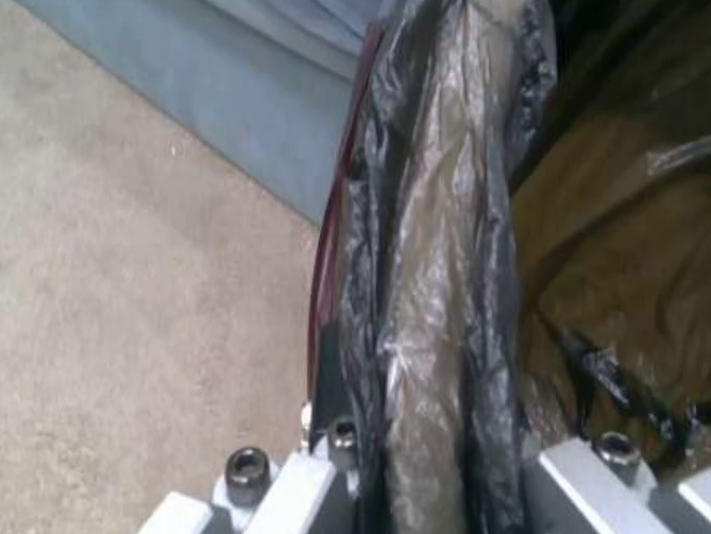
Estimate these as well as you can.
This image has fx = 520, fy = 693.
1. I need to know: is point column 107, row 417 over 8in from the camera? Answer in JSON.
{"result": true}
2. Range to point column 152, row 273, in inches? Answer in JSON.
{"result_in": 22.2}
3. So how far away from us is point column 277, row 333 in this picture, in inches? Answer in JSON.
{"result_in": 21.3}
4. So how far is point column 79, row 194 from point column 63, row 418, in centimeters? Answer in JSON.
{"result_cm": 24.5}
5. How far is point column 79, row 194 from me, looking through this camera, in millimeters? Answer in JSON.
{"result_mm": 619}
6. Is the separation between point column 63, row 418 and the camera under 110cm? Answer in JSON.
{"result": true}
